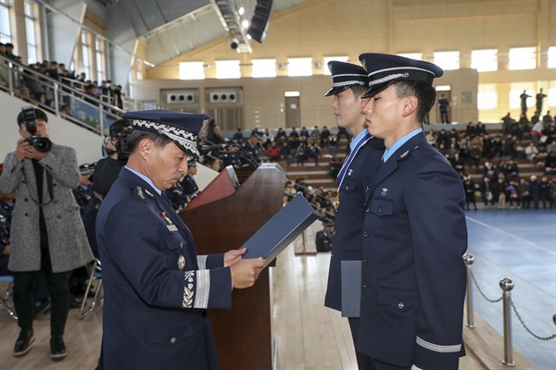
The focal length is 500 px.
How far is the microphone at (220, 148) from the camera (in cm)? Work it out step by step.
Edge pixels: (199, 150), (237, 146)
True size across the line of sight ≈ 22.4 cm
Apparent size = sqrt((237 - 199)^2 + (150 - 146)^2) = 38 px
Depth = focal length * true size / apparent size = 500 * 22.4 / 38 = 294.7 cm
